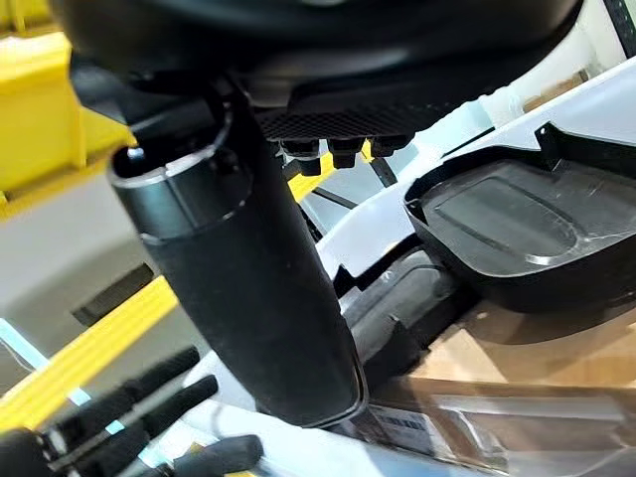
Could you estimate how far point (288,375) is from the camera? In cm, please. Answer in a sentence.
Answer:
It's 7.5 cm away.
Estimate the camera's range to point (220,17). In cm, please. Tell me briefly.
Answer:
Roughly 4.3 cm.
I want to know how far point (544,200) is from the camera. In cm, please. Tell me briefly.
Answer:
Estimated at 23.9 cm.
Is point (454,59) or point (472,198) the nearer one? Answer in a sentence.
Answer:
Point (454,59) is nearer.
Which lies at the greater depth: point (465,190) or point (295,404)? Tell me briefly.
Answer:
Point (465,190).
Q: distance between point (465,190) and point (220,17)? In cm, please. Answer in a sentence.
Answer:
It comes to 31.5 cm.
